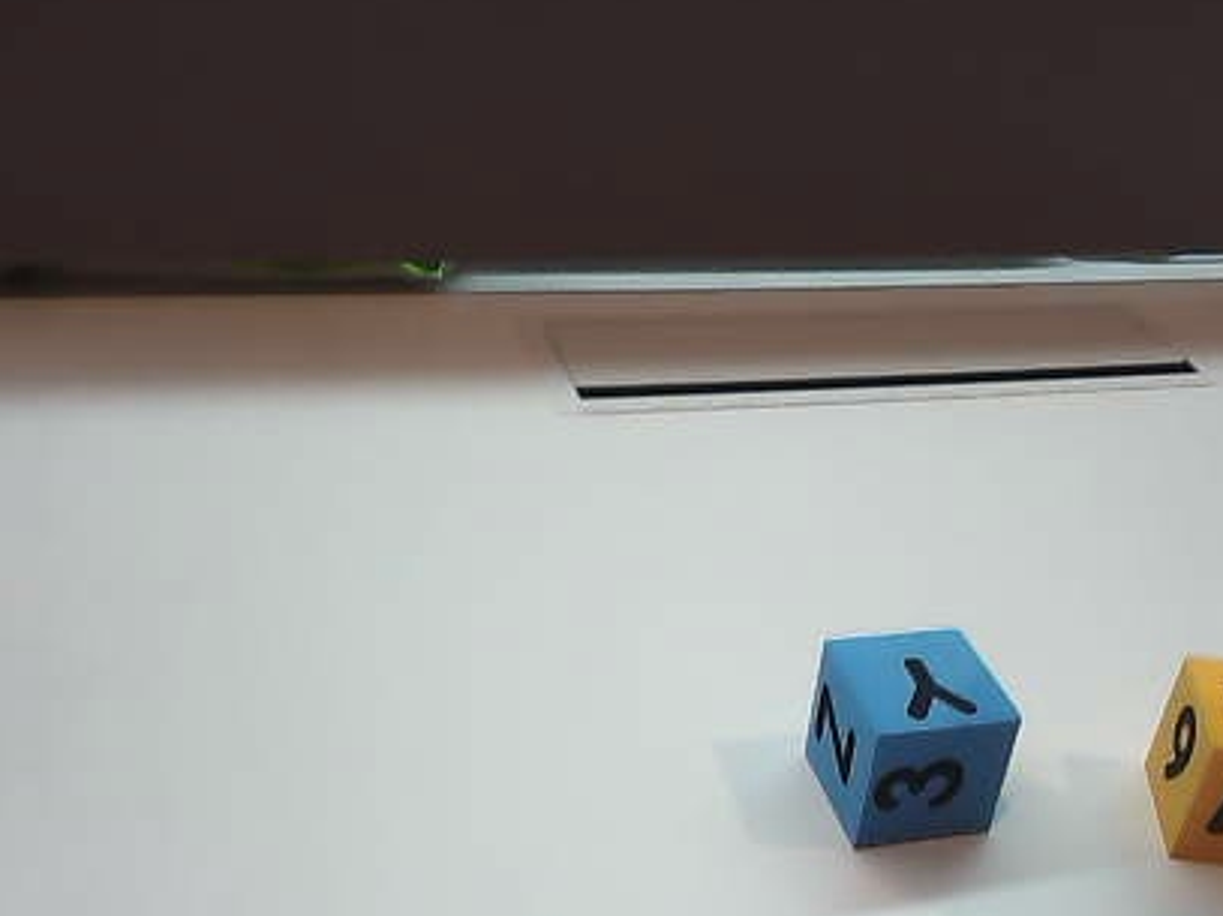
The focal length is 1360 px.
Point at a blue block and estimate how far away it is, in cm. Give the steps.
Pixel: (914, 725)
Edges: (906, 635), (920, 836)
Size in the image = sqrt((920 - 906)**2 + (836 - 635)**2) = 201 px
True size ~ 6.6 cm
Depth = focal length * true size / size in the image = 1360 * 6.6 / 201 = 44.7 cm
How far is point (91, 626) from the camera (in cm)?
49.3
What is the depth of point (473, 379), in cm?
68.6
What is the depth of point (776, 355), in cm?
75.2
